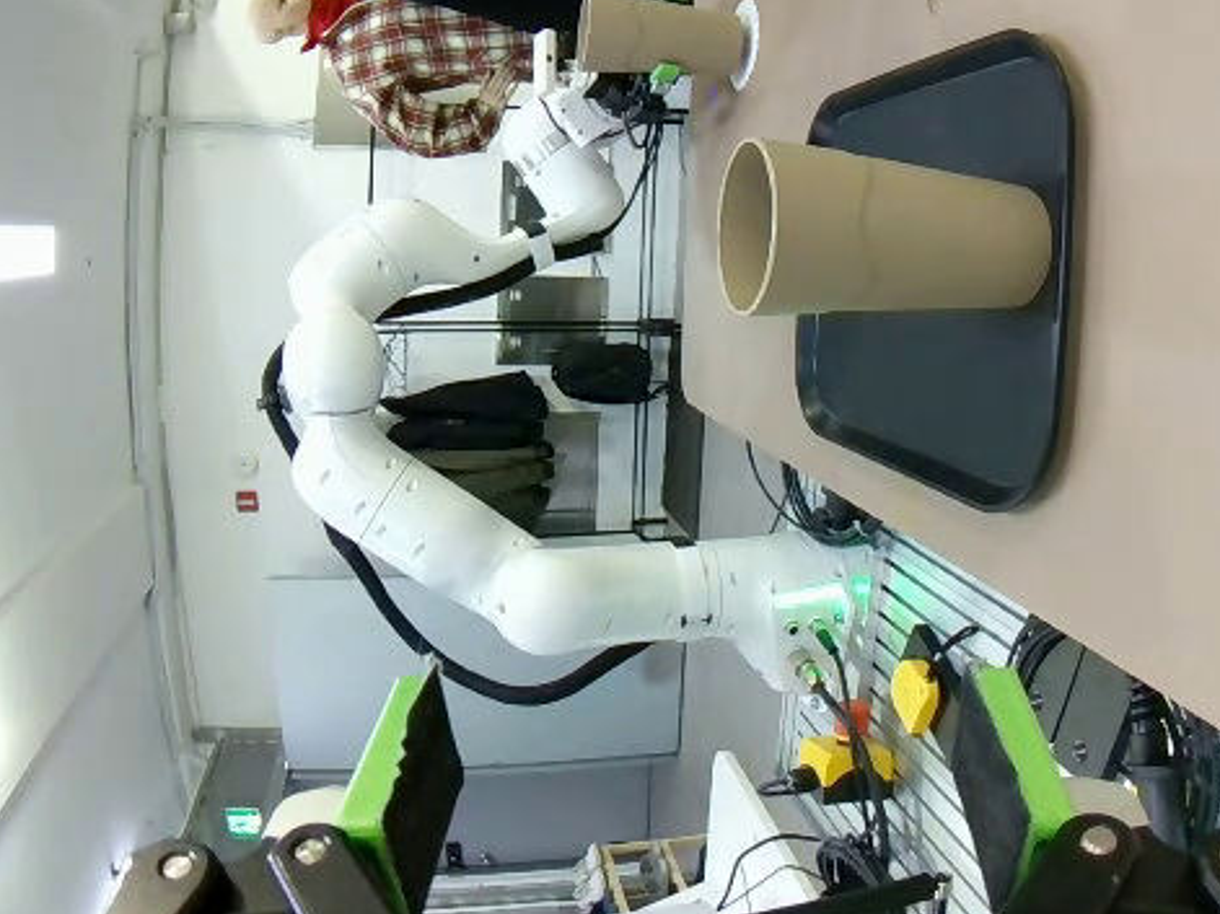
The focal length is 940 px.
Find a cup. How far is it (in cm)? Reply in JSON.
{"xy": [822, 226], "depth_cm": 40.6}
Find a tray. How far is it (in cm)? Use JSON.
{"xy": [944, 394], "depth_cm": 56.4}
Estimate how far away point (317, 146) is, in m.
4.028
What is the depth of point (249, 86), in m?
3.920
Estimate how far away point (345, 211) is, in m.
4.100
